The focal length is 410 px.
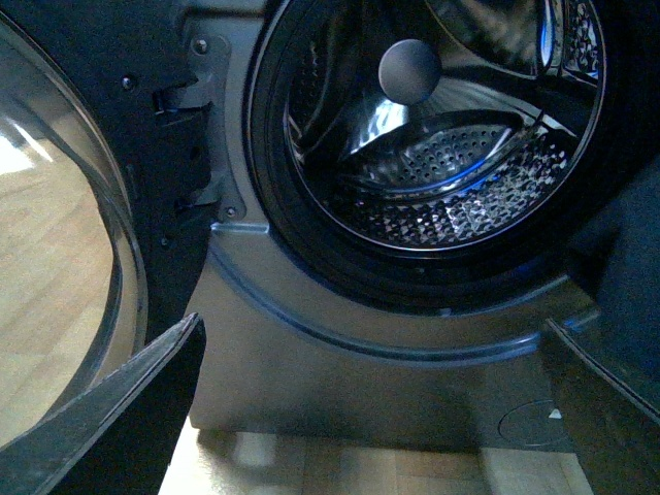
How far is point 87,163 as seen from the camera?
194 millimetres

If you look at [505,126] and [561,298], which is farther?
[505,126]

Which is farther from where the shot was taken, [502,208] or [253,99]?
[502,208]

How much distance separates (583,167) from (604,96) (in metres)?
0.076

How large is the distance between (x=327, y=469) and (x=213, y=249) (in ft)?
1.309

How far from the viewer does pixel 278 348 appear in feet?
1.702

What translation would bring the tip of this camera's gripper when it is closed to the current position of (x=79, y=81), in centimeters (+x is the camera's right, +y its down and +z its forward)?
(-15.2, -11.6, 13.0)

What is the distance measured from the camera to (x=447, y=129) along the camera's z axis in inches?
28.59

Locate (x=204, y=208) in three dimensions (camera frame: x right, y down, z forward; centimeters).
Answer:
(-11.5, -4.1, 37.8)

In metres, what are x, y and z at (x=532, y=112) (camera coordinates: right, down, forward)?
(0.300, -0.208, 0.605)

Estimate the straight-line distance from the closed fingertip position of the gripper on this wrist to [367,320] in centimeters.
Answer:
39.4

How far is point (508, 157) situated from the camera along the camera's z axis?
2.070 ft

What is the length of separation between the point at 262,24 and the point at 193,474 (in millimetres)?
605

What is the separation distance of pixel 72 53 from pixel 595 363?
276 millimetres

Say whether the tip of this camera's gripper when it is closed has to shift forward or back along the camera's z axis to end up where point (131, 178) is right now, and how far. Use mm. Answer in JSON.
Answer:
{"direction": "forward", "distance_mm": 183}

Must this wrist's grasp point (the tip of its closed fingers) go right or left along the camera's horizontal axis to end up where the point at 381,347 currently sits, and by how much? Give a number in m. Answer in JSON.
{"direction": "right", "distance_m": 0.053}

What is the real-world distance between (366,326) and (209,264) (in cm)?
19.6

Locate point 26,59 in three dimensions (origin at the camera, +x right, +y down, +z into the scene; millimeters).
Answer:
(-150, -96, 202)

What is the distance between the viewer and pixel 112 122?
25.9 cm

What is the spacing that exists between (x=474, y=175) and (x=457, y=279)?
0.820 feet

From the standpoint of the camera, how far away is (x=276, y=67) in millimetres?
338

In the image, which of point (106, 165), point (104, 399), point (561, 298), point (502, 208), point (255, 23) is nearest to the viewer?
point (104, 399)

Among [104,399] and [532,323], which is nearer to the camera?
[104,399]

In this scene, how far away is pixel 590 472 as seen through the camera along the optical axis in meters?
0.082

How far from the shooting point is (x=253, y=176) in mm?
396

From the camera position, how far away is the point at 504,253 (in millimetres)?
506

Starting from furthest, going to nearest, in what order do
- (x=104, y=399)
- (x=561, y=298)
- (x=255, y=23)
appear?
(x=561, y=298)
(x=255, y=23)
(x=104, y=399)
